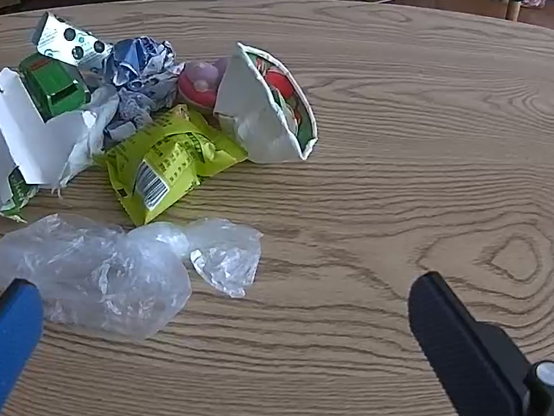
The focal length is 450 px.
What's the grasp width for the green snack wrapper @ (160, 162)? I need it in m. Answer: About 0.053 m, judging by the image.
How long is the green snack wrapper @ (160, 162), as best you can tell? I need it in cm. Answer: That's around 8.3 cm.
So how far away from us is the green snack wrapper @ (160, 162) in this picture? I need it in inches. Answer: The green snack wrapper @ (160, 162) sits about 11.5 in away.
